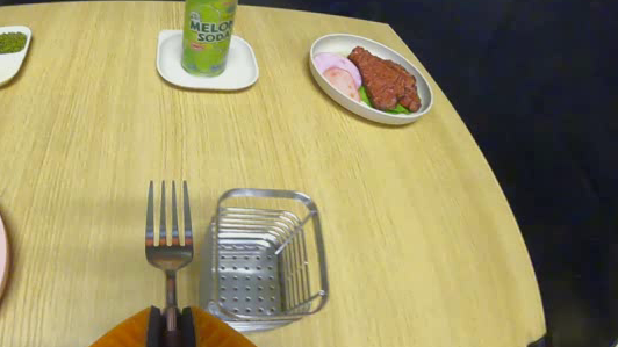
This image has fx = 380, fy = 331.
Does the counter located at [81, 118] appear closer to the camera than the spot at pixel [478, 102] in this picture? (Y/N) Y
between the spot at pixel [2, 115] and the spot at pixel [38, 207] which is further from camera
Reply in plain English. The spot at pixel [2, 115].
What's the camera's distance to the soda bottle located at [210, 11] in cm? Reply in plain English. 37.1 cm from the camera.
